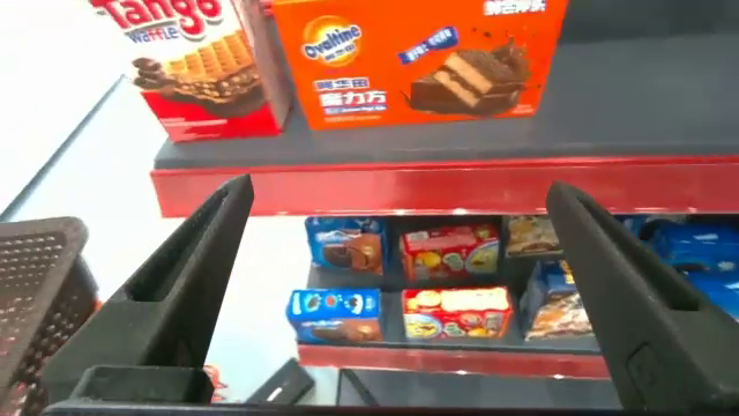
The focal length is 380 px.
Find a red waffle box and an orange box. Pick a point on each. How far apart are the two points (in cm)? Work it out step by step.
Red waffle box: at (445, 312), depth ≈ 52.9 cm
Orange box: at (411, 61), depth ≈ 23.9 cm
Difference across the image ≈ 24.4 cm
Depth difference = 52.9 − 23.9 = 29.0 cm
Straight-line distance = √(difference across the image² + depth difference²) = √(24.4² + 29.0²) = 37.9 cm
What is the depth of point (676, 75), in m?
0.293
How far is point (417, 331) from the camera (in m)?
0.559
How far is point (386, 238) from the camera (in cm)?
59.4
